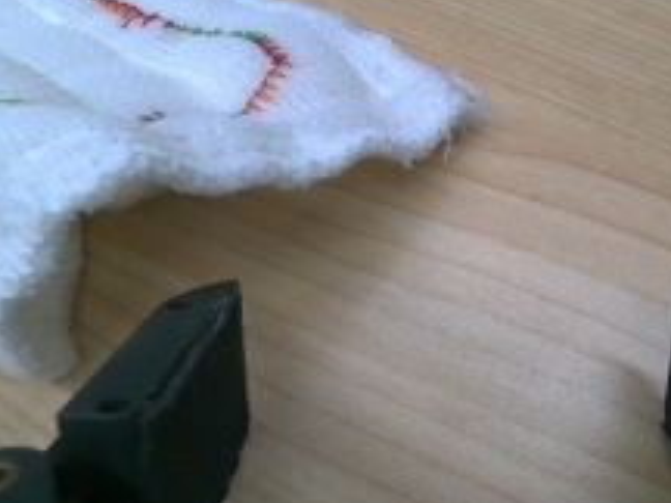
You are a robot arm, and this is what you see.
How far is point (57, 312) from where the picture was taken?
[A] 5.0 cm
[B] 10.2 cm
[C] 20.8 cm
B
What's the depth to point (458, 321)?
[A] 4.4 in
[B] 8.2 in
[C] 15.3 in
A
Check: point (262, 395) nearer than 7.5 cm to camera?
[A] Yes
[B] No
B
